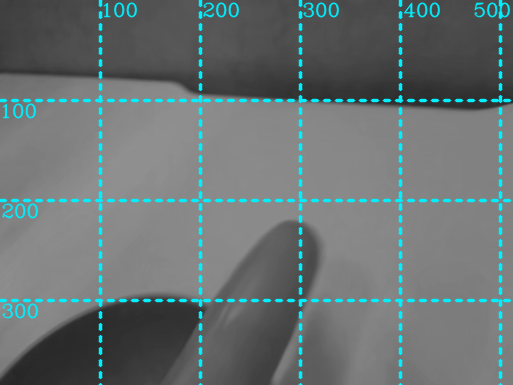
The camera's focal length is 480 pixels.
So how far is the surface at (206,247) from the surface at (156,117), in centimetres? 22.3
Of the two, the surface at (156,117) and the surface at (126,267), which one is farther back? surface at (156,117)
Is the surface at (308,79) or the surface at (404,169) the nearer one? surface at (404,169)
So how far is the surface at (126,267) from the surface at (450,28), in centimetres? 34.9
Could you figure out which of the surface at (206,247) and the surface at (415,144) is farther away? surface at (415,144)
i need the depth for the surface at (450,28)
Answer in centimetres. 43.9
